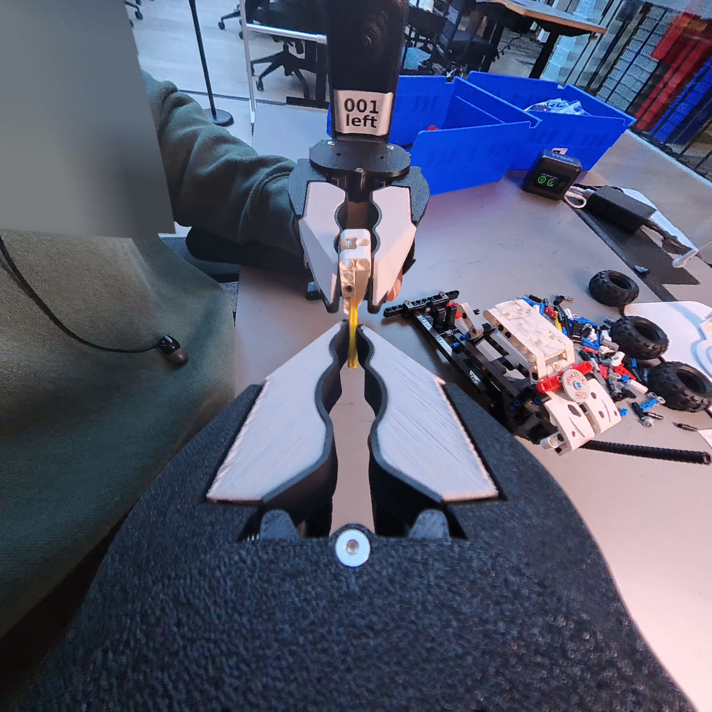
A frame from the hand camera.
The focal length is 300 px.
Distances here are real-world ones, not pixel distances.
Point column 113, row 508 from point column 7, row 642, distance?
~0.061 metres
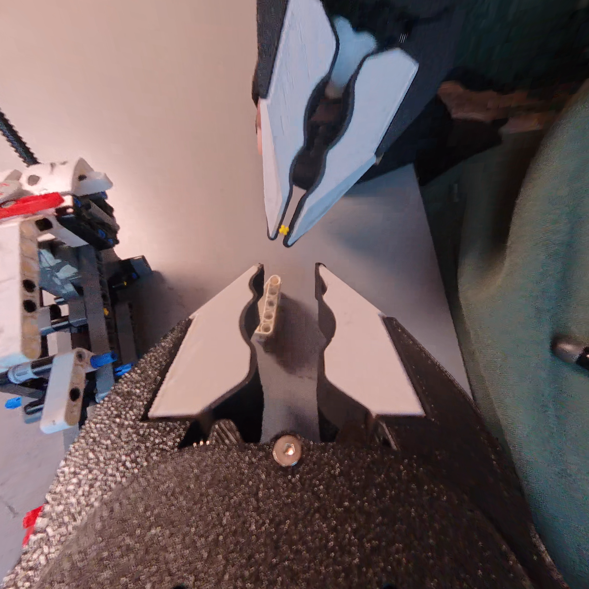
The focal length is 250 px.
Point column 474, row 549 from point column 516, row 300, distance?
~0.136 metres
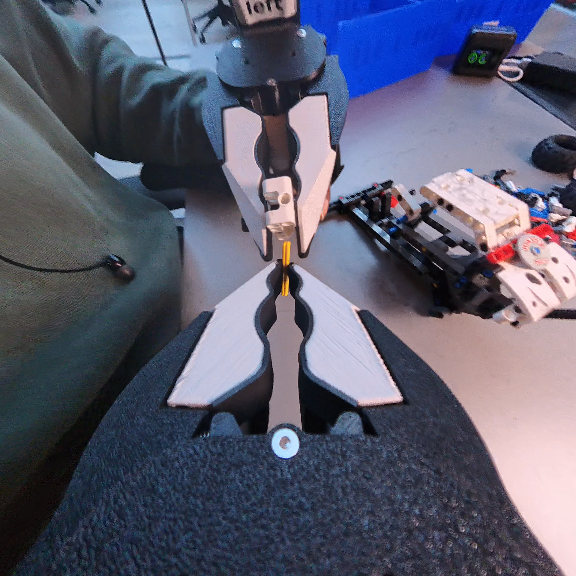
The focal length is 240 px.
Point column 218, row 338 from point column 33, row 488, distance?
~0.141 metres
